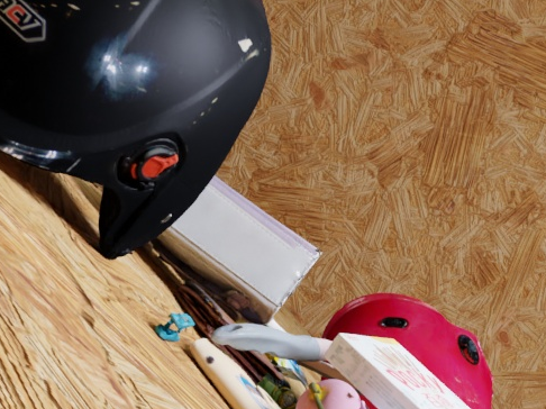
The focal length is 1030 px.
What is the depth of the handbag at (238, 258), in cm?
105.5
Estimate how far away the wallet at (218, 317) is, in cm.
101.0
